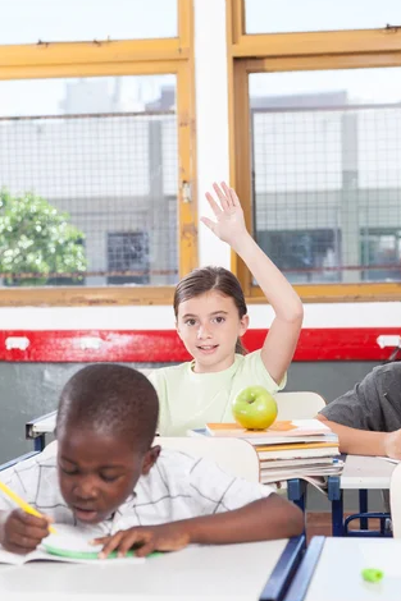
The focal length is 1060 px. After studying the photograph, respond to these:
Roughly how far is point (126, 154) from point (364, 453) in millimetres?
2479

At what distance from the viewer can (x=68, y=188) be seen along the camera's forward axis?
15.7 feet

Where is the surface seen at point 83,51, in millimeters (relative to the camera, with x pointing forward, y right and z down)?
(4651, -508, -1086)

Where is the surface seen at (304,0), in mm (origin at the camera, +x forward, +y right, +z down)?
(4512, 438, -1267)

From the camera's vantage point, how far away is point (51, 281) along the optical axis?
4.77 meters

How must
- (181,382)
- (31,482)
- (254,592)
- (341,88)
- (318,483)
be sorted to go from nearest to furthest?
1. (254,592)
2. (31,482)
3. (318,483)
4. (181,382)
5. (341,88)

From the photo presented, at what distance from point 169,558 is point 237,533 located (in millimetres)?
111

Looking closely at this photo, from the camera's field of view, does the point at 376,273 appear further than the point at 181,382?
Yes

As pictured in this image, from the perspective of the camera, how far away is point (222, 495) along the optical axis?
62.3 inches

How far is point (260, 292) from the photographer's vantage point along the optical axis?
4.63 meters

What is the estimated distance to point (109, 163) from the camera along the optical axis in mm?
4743

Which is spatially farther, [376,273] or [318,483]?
[376,273]

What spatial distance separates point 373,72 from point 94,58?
1207mm

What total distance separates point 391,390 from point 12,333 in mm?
2356

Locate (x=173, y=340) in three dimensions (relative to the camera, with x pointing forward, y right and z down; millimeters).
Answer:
(4583, -116, 174)

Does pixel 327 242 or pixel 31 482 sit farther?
pixel 327 242

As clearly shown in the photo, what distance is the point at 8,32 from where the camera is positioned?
4.72 metres

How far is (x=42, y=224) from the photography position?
480 centimetres

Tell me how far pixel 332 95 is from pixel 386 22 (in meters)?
0.37

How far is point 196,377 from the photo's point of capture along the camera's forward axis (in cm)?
295

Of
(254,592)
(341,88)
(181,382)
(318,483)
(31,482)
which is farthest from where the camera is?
(341,88)

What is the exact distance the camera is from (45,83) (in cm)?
473

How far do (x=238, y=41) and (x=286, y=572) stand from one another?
352 centimetres
